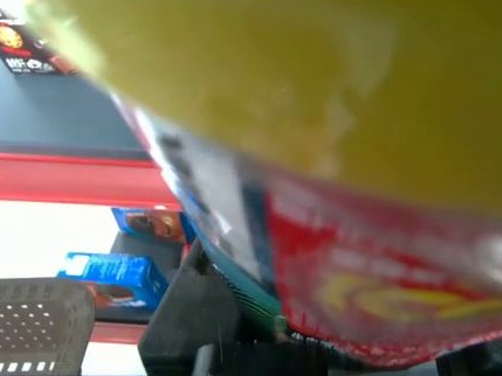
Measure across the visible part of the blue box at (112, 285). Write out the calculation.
Real size ~ 7.6 cm
Edges: (111, 306), (114, 254)
Apparent size = sqrt((114 - 111)**2 + (306 - 254)**2) = 52 px
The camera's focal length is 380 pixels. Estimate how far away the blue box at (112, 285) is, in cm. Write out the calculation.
Distance from the camera = focal length * real size / apparent size = 380 * 7.6 / 52 = 55.5 cm
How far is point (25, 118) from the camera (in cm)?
29.6
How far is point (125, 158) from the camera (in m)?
0.28
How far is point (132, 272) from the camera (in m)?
0.52
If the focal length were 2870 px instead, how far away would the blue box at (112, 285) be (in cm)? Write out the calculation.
Distance from the camera = focal length * real size / apparent size = 2870 * 7.6 / 52 = 419.5 cm
